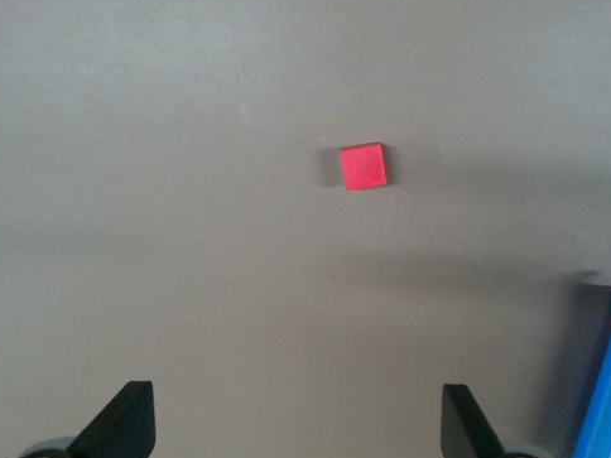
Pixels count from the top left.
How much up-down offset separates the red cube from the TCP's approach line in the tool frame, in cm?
9.8 up

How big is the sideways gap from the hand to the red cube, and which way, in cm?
3.9 to the right

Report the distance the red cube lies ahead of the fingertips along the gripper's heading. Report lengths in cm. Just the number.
25.9

